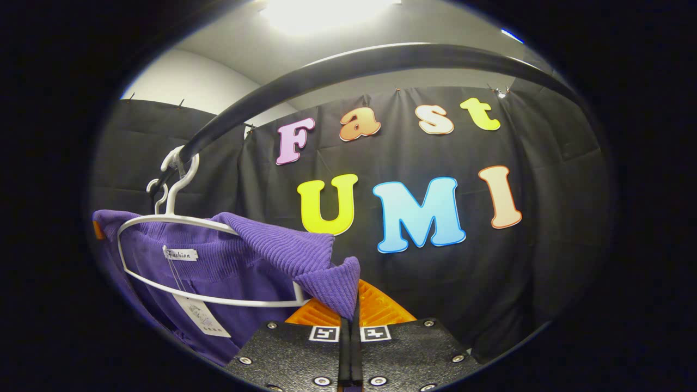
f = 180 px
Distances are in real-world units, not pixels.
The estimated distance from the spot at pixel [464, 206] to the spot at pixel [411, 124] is 48.4 centimeters.
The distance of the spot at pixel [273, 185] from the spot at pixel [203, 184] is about 44.5 centimeters.
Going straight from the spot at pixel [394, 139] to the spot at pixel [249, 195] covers 85.4 centimeters.
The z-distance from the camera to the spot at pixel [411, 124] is 70.9 centimeters.
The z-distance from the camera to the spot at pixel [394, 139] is 72.2 centimeters.
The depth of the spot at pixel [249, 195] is 90.2 centimeters.
